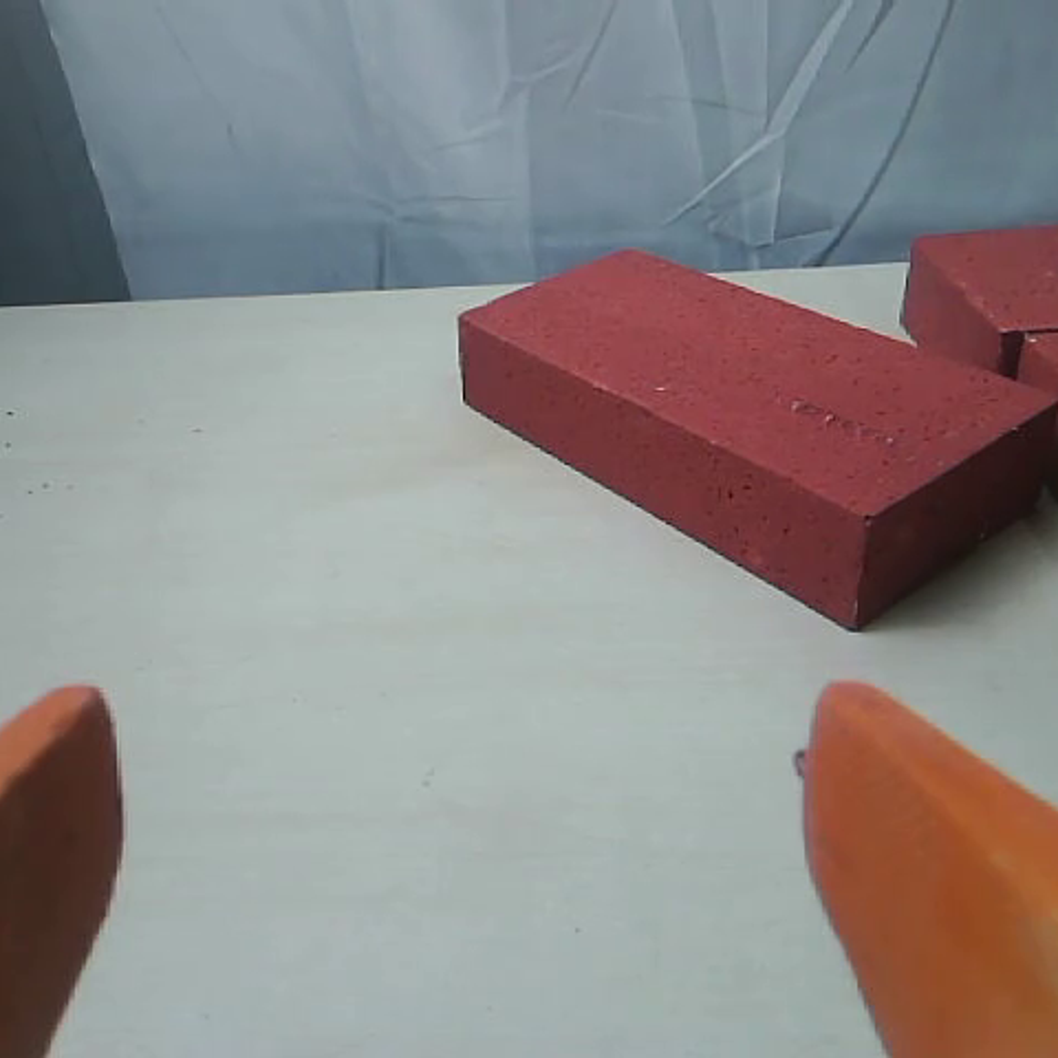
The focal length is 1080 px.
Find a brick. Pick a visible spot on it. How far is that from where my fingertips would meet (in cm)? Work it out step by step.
Where the fingertips would meet: pixel (462, 769), depth: about 12.0 cm
Brick: pixel (827, 452), depth: about 40.5 cm
Forward = object depth - fingertip depth = 40.5 - 12.0 = 28.5 cm
Right of the fingertips: about 14.0 cm
Down from the fingertips: about -4.2 cm
Straight-line distance = sqrt(forward^2 + right^2 + down^2) = sqrt(28.5^2 + 14.0^2 + (-4.2)^2) = 32.0 cm
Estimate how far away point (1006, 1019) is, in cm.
8.2
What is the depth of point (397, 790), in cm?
35.8
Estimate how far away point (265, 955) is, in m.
0.312
